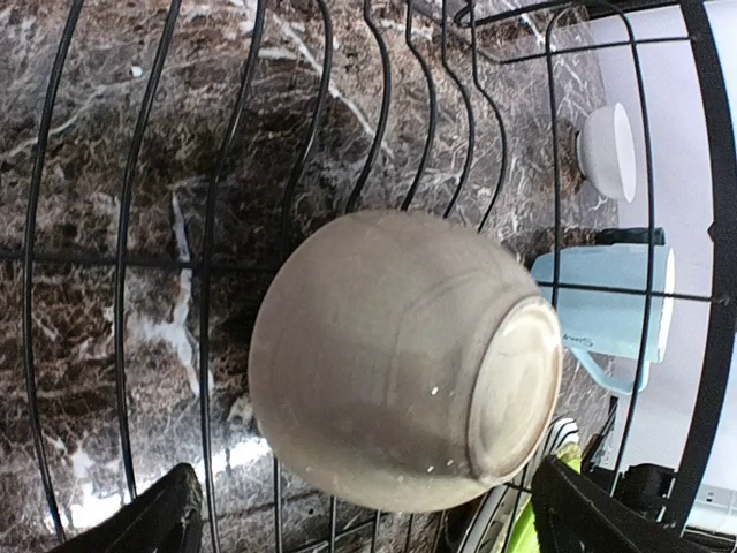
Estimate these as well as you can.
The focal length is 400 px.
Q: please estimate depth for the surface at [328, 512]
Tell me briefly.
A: 0.173 meters, roughly.
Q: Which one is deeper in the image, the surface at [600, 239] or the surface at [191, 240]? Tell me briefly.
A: My answer is the surface at [600, 239].
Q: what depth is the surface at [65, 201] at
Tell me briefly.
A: 0.097 meters.
